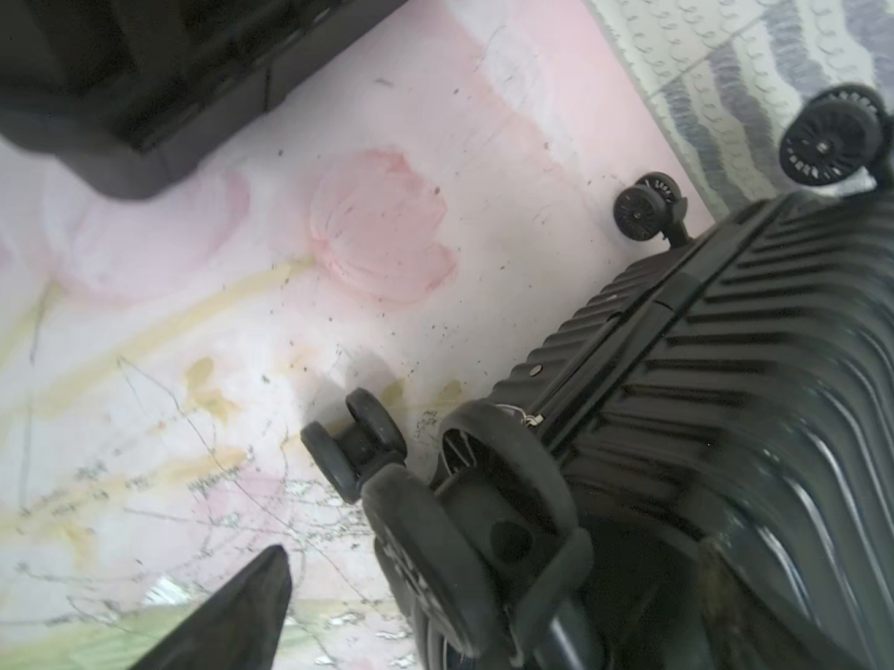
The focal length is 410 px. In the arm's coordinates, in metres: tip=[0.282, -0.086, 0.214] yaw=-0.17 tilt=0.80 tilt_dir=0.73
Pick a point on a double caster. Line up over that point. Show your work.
Double caster: at (474, 486)
Where the gripper would land: (491, 565)
Gap right in the image ≈ 0.004 m
Gap up in the image ≈ 0.014 m
Image right, in the arm's axes = (cos(yaw), sin(yaw)) = (cos(-0.17), sin(-0.17)) = (0.986, -0.169)
Image up, in the arm's axes = (-sin(yaw), cos(yaw)) = (0.169, 0.986)
Move = gap right * image right + gap up * image up = 0.004 * (0.986, -0.169) + 0.014 * (0.169, 0.986) = (0.006, 0.013) m
Goal = tip + move = (0.282, -0.086) + (0.006, 0.013) = (0.288, -0.073) m
Distance to move = sqrt(0.006^2 + 0.013^2) = 0.014 m
Lined up before moving (within 0.02 m)? 0.014 < 0.02, so yes
